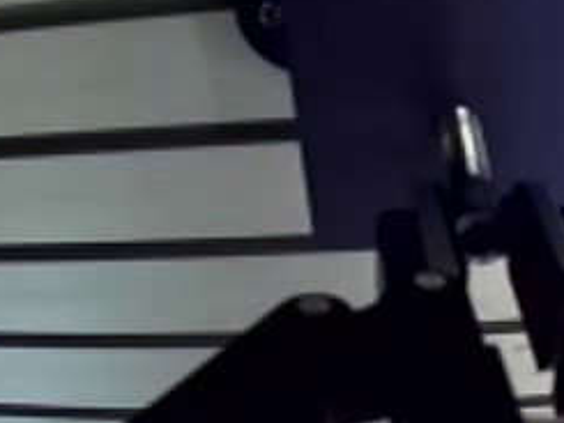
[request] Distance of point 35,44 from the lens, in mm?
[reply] 280
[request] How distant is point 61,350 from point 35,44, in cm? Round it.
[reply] 15
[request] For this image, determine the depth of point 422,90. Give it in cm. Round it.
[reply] 20
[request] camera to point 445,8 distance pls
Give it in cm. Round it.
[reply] 19
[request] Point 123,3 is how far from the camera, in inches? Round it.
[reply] 11
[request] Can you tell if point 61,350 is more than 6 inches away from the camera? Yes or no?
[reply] Yes.
